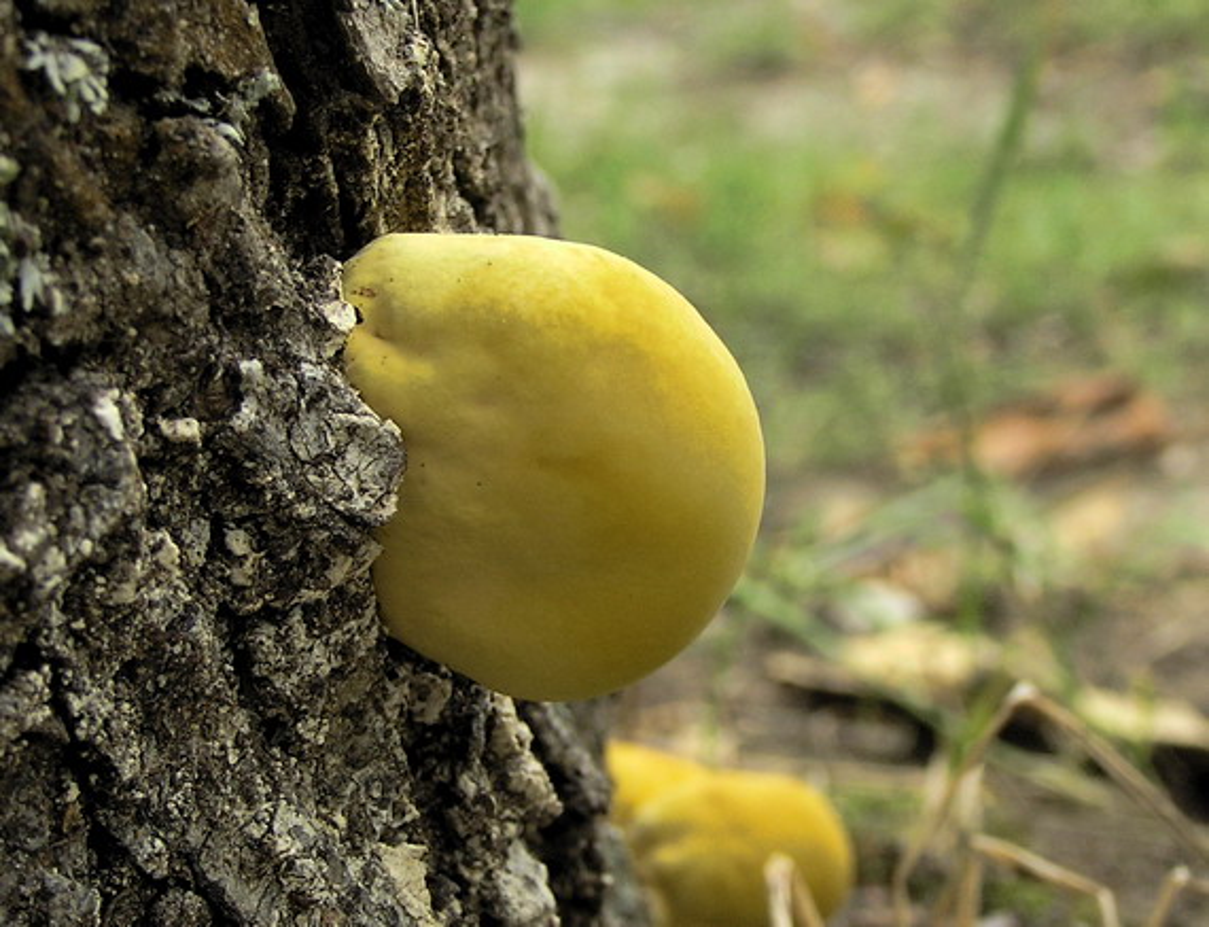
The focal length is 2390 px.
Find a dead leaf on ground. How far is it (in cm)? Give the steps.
Pixel: (1057, 429)
Opposite edges: (902, 457), (1169, 412)
Size in the image = √((1169 - 902)² + (457 - 412)²) = 271 px
True size ≈ 9.7 cm
Distance from the camera = focal length × true size / size in the image = 2390 × 9.7 / 271 = 85.5 cm
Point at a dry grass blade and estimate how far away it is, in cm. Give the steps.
Pixel: (949, 798)
Opposite edges: (896, 923), (1021, 684)
Size in the image = √((1021 - 896)² + (923 - 684)²) = 270 px
True size ≈ 5.2 cm
Distance from the camera = focal length × true size / size in the image = 2390 × 5.2 / 270 = 46.0 cm
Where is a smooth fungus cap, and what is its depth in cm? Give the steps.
Pixel: (552, 457)
Opposite edges: (467, 236), (633, 677)
Size in the image = √((633 - 467)² + (677 - 236)²) = 471 px
True size ≈ 6.4 cm
Distance from the camera = focal length × true size / size in the image = 2390 × 6.4 / 471 = 32.5 cm
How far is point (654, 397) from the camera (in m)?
0.323
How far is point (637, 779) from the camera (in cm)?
50.2
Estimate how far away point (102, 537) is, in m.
0.307
